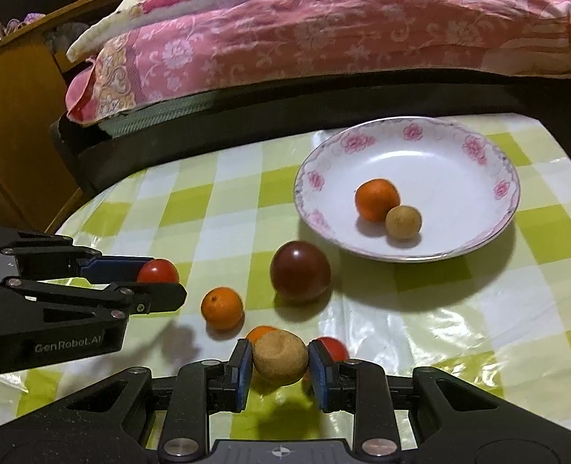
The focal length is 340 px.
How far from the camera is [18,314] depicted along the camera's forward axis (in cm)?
10.2

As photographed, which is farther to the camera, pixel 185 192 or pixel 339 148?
pixel 185 192

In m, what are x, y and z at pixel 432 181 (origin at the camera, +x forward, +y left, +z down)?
(0.278, -0.130, -0.047)

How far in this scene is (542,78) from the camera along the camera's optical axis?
0.945 feet

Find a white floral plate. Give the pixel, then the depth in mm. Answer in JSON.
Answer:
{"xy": [482, 172], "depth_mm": 258}

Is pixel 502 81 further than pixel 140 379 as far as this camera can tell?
Yes

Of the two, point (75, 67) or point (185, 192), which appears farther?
point (75, 67)

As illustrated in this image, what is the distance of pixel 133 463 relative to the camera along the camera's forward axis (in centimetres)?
4.4

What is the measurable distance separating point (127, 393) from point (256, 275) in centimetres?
20.0

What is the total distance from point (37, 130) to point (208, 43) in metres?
0.674

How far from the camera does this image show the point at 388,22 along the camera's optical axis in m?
0.301

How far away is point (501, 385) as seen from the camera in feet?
0.505

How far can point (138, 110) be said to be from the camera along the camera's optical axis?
1.416 feet

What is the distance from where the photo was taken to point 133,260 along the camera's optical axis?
211 mm

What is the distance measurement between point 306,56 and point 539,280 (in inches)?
12.46

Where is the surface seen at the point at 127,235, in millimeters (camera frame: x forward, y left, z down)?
(353, 178, 1)

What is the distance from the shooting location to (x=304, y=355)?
136 millimetres

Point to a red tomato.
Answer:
[334,348]

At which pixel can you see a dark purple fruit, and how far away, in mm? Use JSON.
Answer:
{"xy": [300, 270], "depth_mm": 222}

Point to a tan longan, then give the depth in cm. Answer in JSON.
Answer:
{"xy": [280, 357], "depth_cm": 13.2}

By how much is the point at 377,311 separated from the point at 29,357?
20.3 centimetres

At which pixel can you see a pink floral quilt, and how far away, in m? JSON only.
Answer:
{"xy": [327, 31], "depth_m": 0.320}
